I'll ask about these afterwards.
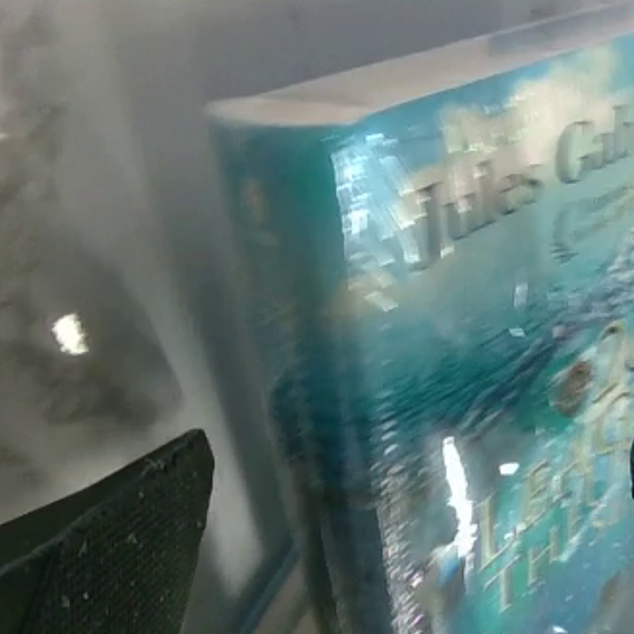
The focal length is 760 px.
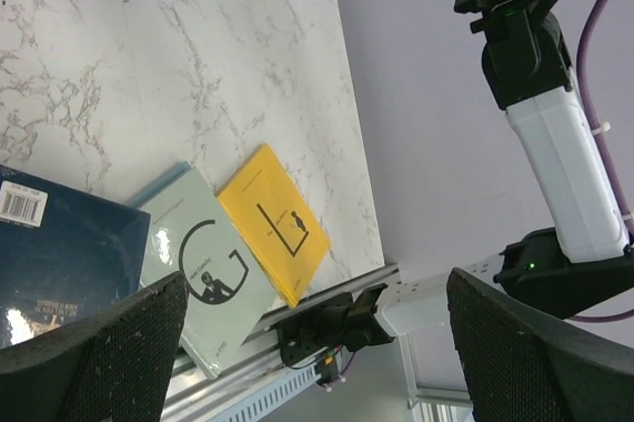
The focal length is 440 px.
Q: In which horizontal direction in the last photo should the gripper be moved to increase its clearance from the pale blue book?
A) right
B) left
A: A)
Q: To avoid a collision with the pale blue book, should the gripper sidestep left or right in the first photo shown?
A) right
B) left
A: B)
